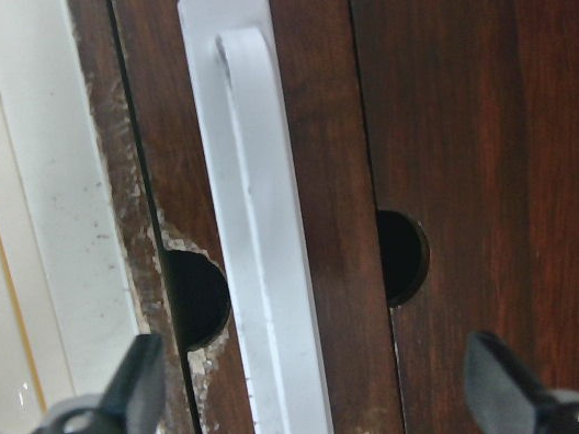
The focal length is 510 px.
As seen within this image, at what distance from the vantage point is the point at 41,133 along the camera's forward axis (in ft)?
0.563

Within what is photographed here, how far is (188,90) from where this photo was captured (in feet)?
0.568

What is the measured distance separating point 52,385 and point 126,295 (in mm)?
43

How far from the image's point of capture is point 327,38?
18.0 cm

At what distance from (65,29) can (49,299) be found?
0.094m

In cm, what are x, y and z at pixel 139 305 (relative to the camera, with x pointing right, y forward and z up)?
(-5.3, 18.0, -3.1)

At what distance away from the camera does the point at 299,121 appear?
0.600ft

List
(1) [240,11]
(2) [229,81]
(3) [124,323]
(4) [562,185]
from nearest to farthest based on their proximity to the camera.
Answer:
(2) [229,81] < (1) [240,11] < (3) [124,323] < (4) [562,185]

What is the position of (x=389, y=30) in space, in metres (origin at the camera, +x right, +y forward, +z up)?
(0.036, 0.185, 0.067)

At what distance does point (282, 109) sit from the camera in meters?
0.150

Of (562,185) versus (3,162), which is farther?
(562,185)

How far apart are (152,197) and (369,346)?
101 mm

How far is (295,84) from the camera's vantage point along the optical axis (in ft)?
0.592

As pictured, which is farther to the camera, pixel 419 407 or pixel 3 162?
pixel 419 407

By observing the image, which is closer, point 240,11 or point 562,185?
point 240,11

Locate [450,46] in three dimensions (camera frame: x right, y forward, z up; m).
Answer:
(0.059, 0.190, 0.063)

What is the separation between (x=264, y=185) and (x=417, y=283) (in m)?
0.088

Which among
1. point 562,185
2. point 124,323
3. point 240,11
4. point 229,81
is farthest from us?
point 562,185

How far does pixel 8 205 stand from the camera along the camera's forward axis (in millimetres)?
174

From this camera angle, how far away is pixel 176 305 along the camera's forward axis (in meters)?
0.185

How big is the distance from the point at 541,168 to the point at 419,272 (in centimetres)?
6.4

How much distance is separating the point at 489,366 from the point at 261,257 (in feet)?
0.220

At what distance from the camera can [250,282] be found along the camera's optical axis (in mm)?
181
